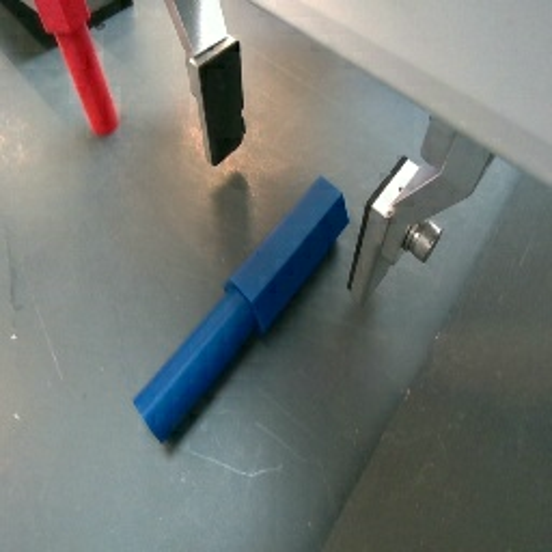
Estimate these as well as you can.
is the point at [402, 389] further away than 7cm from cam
Yes
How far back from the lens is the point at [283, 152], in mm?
183mm from the camera.
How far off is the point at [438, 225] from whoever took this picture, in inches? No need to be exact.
6in or so.
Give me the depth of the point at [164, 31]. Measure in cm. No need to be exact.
Estimated at 24cm.
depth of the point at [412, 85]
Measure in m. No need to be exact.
Depth: 0.06m.
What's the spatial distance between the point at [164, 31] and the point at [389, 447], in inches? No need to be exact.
It comes to 10in.
